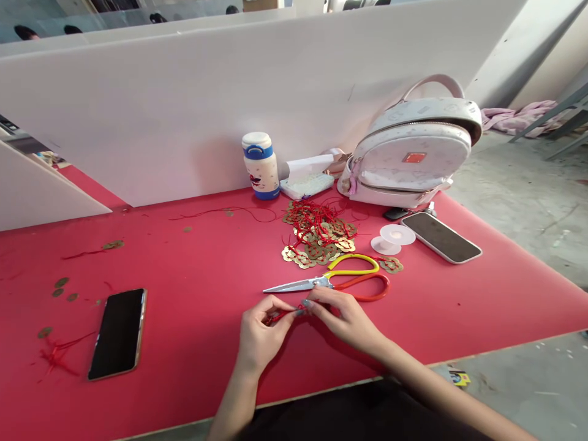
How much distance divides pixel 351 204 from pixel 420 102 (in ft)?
0.95

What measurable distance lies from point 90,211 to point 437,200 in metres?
0.96

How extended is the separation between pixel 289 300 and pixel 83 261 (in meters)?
0.52

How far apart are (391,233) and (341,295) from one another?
0.19 m

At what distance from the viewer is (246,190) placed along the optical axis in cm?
58.0

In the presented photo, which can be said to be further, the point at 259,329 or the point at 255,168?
the point at 255,168

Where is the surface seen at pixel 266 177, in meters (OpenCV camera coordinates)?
(-0.067, -0.138, 0.465)

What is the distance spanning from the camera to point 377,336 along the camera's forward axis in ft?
0.90

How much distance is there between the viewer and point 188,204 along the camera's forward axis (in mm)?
546

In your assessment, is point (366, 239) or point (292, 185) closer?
point (366, 239)

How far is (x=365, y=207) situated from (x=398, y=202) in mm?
81

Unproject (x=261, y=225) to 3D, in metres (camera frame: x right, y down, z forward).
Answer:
(-0.084, 0.017, 0.489)

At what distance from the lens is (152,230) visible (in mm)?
483

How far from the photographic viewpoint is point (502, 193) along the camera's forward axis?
1669 mm

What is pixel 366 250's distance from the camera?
44.2cm

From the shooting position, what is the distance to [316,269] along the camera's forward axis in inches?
16.05

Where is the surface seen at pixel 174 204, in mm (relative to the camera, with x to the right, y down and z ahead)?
(-362, -63, 548)

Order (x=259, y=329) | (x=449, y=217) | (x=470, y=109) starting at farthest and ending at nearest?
1. (x=449, y=217)
2. (x=470, y=109)
3. (x=259, y=329)

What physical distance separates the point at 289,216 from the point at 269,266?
0.585ft

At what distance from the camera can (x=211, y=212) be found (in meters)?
0.52

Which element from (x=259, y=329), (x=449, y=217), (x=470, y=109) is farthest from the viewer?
(x=449, y=217)

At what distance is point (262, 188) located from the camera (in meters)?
0.50

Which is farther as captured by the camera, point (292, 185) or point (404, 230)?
point (292, 185)
